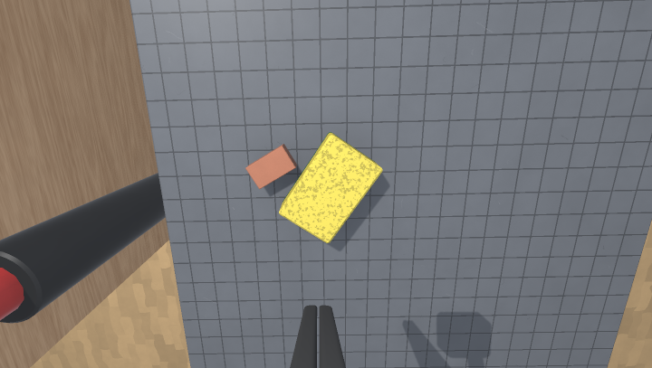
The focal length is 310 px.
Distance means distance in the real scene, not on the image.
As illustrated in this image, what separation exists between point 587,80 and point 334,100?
0.232m

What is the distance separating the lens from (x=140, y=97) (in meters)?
0.876

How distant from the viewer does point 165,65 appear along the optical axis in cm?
28.3

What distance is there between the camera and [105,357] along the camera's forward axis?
146.1 centimetres

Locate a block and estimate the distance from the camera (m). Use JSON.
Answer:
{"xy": [272, 166], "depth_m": 0.291}

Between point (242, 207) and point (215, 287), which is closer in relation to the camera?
point (242, 207)

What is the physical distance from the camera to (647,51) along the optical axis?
297 mm

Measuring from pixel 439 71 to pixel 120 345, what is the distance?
1.836 m

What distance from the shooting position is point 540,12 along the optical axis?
0.936 ft

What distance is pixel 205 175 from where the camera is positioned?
0.309 meters

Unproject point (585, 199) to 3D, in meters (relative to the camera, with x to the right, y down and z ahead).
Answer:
(0.264, 0.016, 0.329)

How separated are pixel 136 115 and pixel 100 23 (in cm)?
22.7

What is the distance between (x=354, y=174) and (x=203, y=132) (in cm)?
15.2

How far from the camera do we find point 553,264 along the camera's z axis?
1.137 feet

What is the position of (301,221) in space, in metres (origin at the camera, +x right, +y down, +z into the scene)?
(-0.024, 0.035, 0.288)

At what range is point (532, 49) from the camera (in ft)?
0.959

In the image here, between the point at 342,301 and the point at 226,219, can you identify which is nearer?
the point at 226,219

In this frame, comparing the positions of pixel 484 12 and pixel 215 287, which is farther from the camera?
pixel 215 287

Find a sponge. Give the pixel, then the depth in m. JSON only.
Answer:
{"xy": [330, 188], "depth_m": 0.282}
